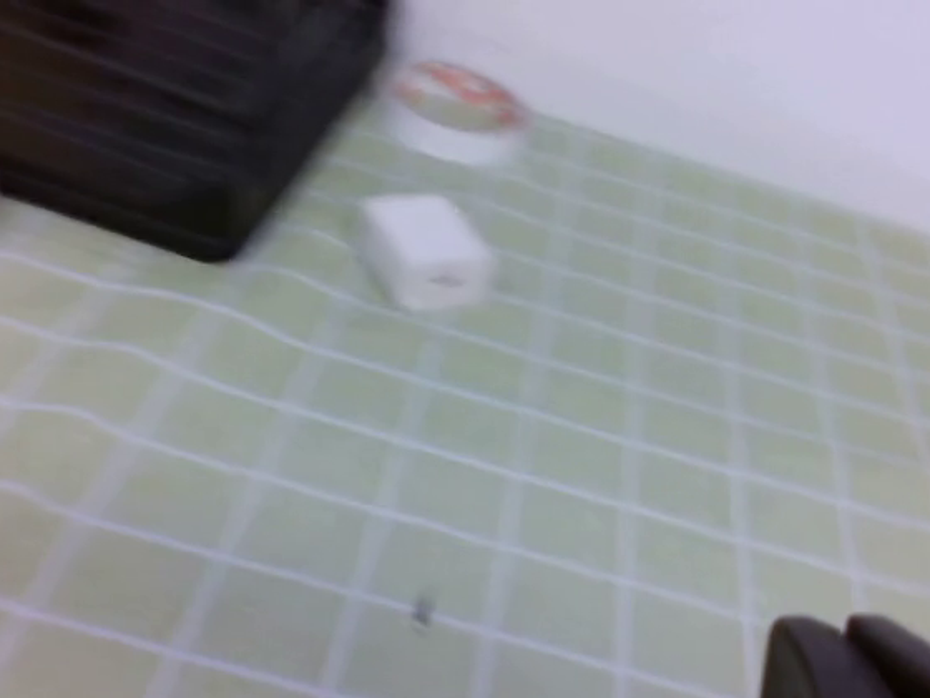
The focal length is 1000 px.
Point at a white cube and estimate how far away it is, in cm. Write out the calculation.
Location: (425, 250)
Opposite edges: (361, 252), (490, 252)
Apparent span = 490 - 361 = 129 px
Physical span ≈ 6.3 cm
Depth = focal length × physical span / apparent span = 1000 × 6.3 / 129 = 48.8 cm
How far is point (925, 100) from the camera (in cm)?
61.0
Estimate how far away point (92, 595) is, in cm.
31.6
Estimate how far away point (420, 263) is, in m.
0.448
